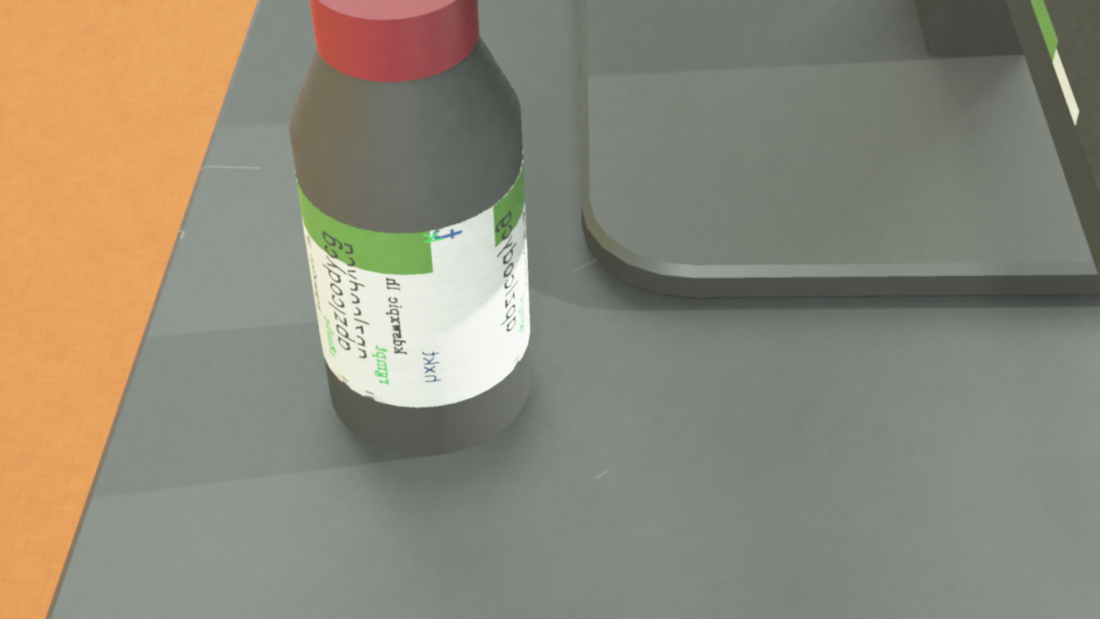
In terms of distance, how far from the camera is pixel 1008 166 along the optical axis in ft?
1.336

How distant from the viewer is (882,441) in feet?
1.172

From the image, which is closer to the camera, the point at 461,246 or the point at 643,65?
the point at 461,246

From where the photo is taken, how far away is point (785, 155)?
0.412 metres

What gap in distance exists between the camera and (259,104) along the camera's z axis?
1.467 ft

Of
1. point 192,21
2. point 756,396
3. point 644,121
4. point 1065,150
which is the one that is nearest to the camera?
point 1065,150

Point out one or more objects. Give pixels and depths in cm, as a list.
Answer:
- bottle (414, 223): 31.3 cm

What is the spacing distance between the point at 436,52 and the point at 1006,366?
0.153 m

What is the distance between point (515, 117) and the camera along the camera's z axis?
0.319 meters

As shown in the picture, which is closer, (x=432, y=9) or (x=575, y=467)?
(x=432, y=9)

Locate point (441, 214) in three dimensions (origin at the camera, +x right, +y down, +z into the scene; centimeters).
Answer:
(-2.0, -1.8, 31.2)

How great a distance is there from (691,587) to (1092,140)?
11.8 centimetres

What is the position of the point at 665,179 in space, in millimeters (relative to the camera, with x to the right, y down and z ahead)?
(28, -31, 406)

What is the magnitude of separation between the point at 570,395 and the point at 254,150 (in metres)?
0.119

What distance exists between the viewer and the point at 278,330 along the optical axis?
0.385m

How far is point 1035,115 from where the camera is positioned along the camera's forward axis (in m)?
0.422

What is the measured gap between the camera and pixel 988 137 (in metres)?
0.415
